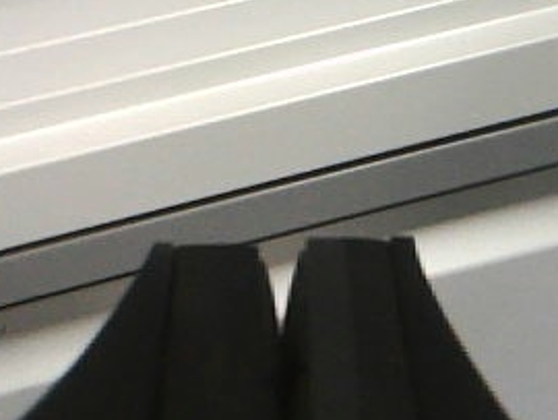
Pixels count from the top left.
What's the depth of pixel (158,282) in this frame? It's 4.2 inches away.
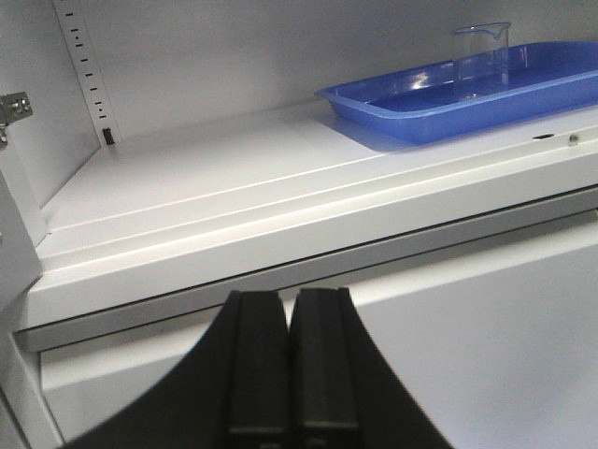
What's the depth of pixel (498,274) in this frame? It's 12.9 inches away.
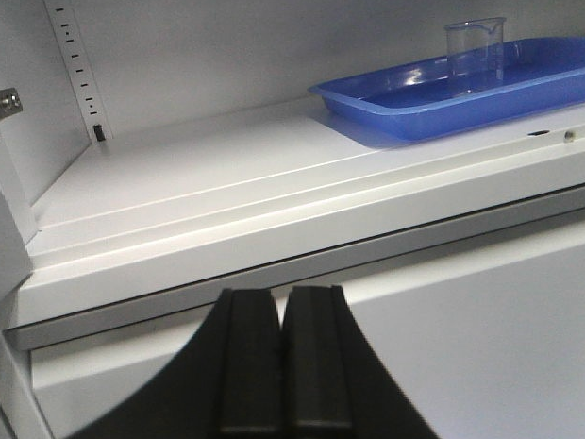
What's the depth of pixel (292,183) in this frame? It's 13.8 inches away.
